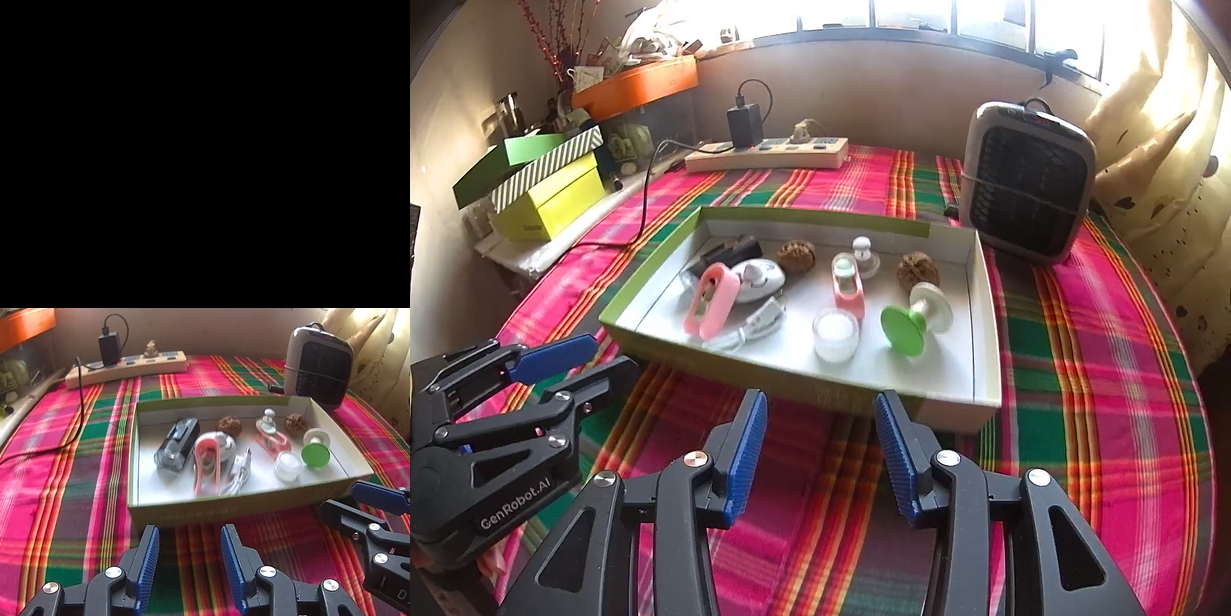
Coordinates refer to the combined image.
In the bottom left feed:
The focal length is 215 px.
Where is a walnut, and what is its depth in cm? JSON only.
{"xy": [229, 425], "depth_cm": 22.5}
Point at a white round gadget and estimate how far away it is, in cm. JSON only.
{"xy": [225, 446], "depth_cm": 20.5}
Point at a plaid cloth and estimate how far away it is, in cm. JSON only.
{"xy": [56, 518], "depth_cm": 17.3}
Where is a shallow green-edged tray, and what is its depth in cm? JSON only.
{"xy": [234, 509], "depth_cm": 16.0}
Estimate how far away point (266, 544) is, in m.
0.159
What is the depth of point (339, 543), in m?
0.154
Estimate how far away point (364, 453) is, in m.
0.239
